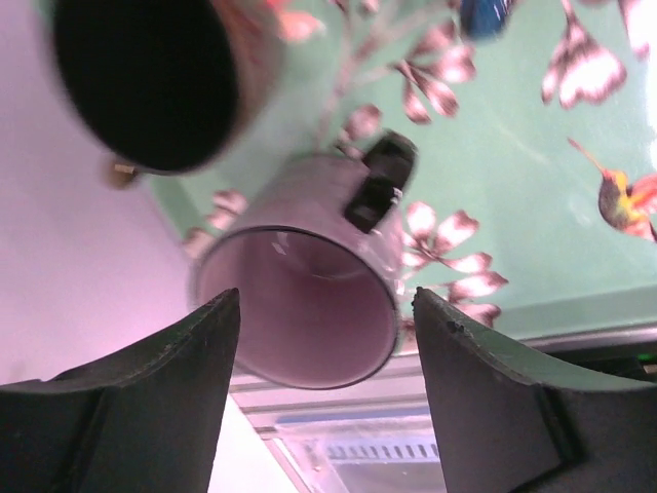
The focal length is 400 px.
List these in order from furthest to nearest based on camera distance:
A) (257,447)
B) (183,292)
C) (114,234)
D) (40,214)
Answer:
(257,447) > (183,292) > (114,234) > (40,214)

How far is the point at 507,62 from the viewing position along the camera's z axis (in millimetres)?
177

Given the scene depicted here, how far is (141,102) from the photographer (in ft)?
0.46

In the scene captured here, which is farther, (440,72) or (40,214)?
(40,214)

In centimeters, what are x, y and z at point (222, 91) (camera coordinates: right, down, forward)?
(-3.5, -5.0, 12.7)

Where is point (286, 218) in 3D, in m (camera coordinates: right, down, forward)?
(-0.017, -0.012, 0.149)

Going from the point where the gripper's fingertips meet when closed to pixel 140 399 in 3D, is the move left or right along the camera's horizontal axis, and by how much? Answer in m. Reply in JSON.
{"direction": "left", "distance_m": 0.033}

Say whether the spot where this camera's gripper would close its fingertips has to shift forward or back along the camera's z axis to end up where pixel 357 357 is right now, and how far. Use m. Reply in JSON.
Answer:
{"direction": "forward", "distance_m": 0.030}

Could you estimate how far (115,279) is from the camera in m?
0.27

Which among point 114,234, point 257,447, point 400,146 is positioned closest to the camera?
point 400,146

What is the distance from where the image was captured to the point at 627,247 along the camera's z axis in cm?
21.1

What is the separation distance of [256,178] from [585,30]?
0.17 metres

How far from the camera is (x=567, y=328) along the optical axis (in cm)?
23.0

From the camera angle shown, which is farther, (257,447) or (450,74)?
(257,447)

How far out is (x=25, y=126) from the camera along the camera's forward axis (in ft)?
0.77

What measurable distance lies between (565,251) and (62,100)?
29.7cm

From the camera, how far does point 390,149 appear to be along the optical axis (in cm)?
14.4

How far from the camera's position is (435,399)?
11.9 cm

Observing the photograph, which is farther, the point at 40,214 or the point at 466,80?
the point at 40,214

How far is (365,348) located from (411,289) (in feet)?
0.28

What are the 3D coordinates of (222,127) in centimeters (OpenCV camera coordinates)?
(-3.6, -4.0, 13.0)

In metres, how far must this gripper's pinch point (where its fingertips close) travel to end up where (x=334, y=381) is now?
0.05

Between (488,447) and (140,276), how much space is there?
0.27 meters

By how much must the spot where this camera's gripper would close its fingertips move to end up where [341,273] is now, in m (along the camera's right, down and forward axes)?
(0.007, -0.003, 0.095)

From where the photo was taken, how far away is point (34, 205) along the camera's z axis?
23.1 cm

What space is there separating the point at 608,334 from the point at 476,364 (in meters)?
0.21

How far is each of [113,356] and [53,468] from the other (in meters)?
0.03
